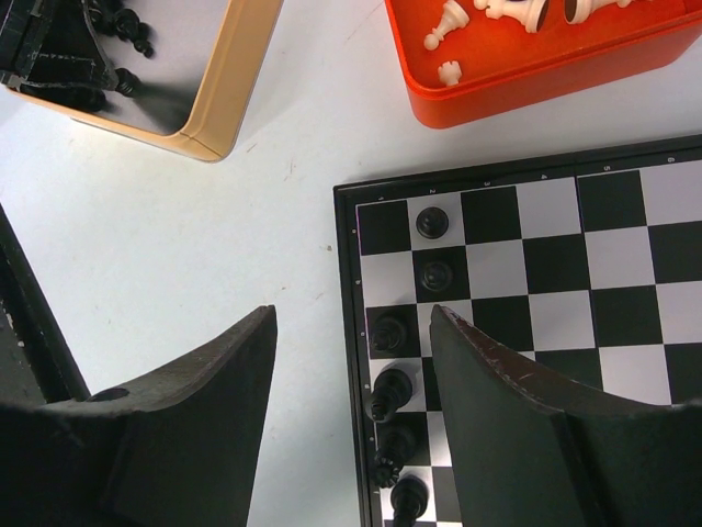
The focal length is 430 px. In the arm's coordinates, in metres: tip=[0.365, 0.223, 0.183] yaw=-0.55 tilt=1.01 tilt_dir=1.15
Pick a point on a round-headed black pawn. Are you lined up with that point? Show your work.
Round-headed black pawn: at (437, 275)
Going straight down, the gripper lands at: (399, 312)
Error right in the picture ≈ 0.025 m
Error up in the picture ≈ 0.024 m
Picture right, in the arm's axes = (cos(yaw), sin(yaw)) = (cos(-0.55), sin(-0.55)) = (0.853, -0.523)
Picture up, in the arm's axes = (-sin(yaw), cos(yaw)) = (0.523, 0.853)
Move = error right * picture right + error up * picture up = 0.025 * (0.853, -0.523) + 0.024 * (0.523, 0.853) = (0.034, 0.007) m
Target = tip + move = (0.365, 0.223) + (0.034, 0.007) = (0.399, 0.230) m
Distance to move = sqrt(0.034^2 + 0.007^2) = 0.035 m
Lined up (within 0.02 m)? 0.035 >= 0.02, so no
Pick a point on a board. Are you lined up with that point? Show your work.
Board: at (572, 251)
Going straight down, the gripper lands at: (399, 312)
Error right in the picture ≈ 0.108 m
Error up in the picture ≈ 0.037 m
Picture right, in the arm's axes = (cos(yaw), sin(yaw)) = (cos(-0.55), sin(-0.55)) = (0.853, -0.523)
Picture up, in the arm's axes = (-sin(yaw), cos(yaw)) = (0.523, 0.853)
Move = error right * picture right + error up * picture up = 0.108 * (0.853, -0.523) + 0.037 * (0.523, 0.853) = (0.111, -0.025) m
Target = tip + move = (0.365, 0.223) + (0.111, -0.025) = (0.476, 0.198) m
Distance to move = sqrt(0.111^2 + (-0.025)^2) = 0.114 m
Lined up (within 0.02 m)? 0.114 >= 0.02, so no
